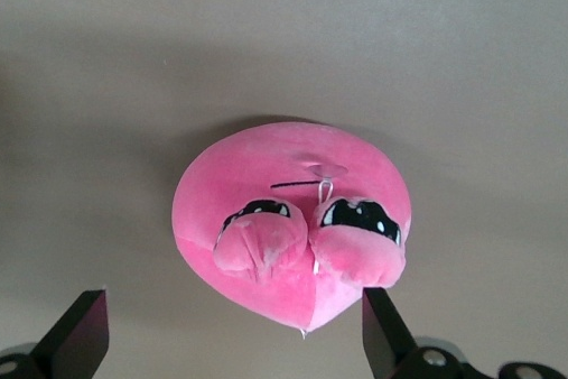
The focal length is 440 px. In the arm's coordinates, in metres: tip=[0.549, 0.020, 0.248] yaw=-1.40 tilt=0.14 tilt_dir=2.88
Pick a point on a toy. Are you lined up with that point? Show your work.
Toy: at (289, 215)
Where the gripper would land: (250, 213)
Error right in the picture ≈ 0.021 m
Error up in the picture ≈ -0.002 m
Picture right, in the arm's axes = (cos(yaw), sin(yaw)) = (cos(-1.40), sin(-1.40)) = (0.170, -0.985)
Picture up, in the arm's axes = (-sin(yaw), cos(yaw)) = (0.985, 0.170)
Move = error right × picture right + error up × picture up = 0.021 × (0.170, -0.985) + (-0.002) × (0.985, 0.170) = (0.002, -0.021) m
New position = tip + move = (0.549, 0.020) + (0.002, -0.021) = (0.551, -0.001) m
Distance to move = √(0.002² + (-0.021)²) = 0.021 m
Lined up (within 0.02 m)? 0.021 ≥ 0.02, so no
